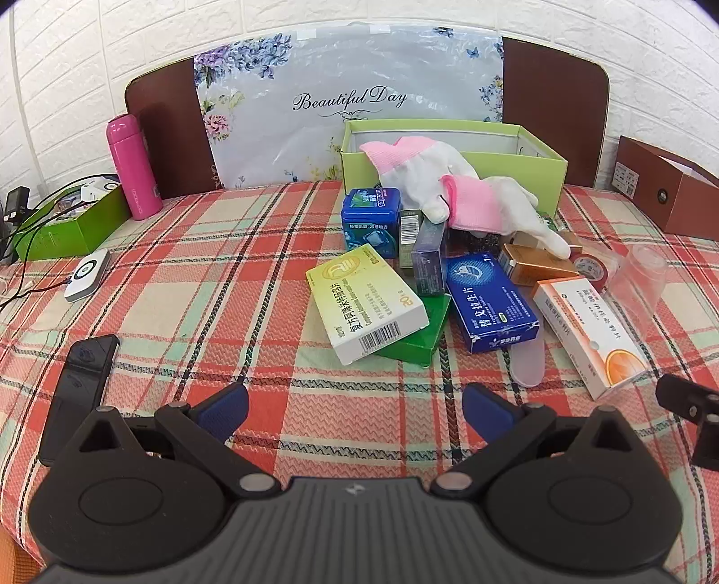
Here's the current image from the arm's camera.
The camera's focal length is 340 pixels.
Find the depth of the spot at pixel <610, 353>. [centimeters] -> Maybe 20.1 centimeters.
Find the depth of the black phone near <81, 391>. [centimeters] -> Maybe 21.9 centimeters.
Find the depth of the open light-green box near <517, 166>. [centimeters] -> Maybe 32.9 centimeters.
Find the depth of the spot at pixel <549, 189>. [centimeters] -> Maybe 34.5 centimeters.
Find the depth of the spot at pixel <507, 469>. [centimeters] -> Maybe 6.4 centimeters.
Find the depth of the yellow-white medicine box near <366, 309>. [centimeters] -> Maybe 22.5 centimeters.
